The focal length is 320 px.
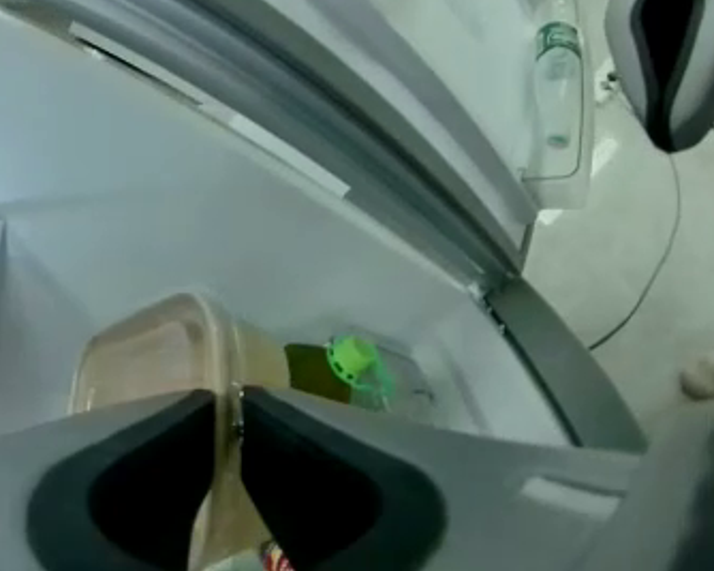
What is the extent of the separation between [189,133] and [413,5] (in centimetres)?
24.3

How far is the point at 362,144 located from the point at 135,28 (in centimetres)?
17.5

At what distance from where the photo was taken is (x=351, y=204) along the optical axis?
0.901ft

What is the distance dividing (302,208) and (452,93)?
0.506 feet

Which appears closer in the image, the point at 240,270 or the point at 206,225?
the point at 206,225

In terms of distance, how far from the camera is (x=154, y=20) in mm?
117

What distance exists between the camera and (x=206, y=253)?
0.810ft

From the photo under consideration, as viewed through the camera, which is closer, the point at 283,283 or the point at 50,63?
the point at 50,63

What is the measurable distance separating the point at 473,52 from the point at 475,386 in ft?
1.262

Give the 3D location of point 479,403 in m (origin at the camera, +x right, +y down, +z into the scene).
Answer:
(0.154, 0.142, 0.411)

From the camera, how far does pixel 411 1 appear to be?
0.796 feet

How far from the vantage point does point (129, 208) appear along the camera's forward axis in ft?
0.623

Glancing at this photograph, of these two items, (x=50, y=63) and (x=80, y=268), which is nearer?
(x=50, y=63)

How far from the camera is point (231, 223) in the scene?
237 millimetres

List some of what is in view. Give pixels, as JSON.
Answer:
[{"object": "container", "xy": [161, 351]}]

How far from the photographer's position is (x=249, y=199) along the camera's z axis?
230 mm

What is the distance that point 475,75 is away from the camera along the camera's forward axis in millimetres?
324

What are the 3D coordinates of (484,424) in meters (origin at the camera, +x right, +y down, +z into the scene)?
(0.157, 0.164, 0.398)
